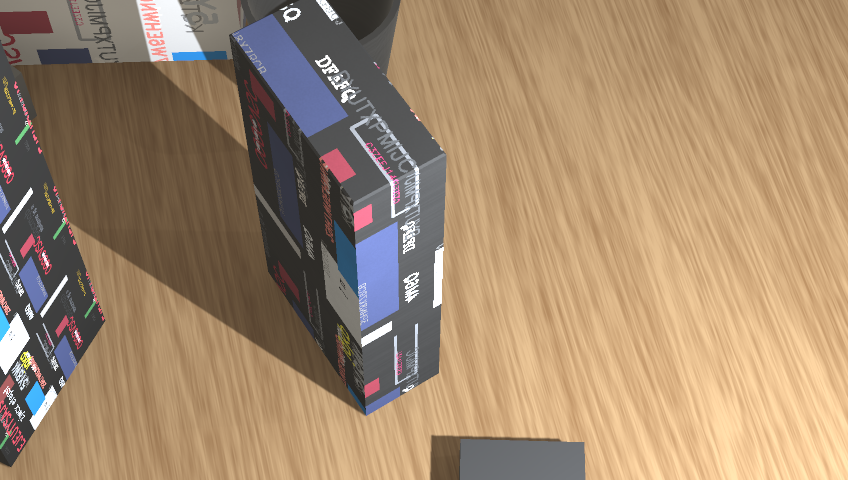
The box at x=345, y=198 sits 21in from the camera.
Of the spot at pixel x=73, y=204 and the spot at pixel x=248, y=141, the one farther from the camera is the spot at pixel x=73, y=204.
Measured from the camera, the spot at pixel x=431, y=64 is 31in away.
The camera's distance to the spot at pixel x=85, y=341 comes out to 28in.
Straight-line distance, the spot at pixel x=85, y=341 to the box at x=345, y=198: 8in.
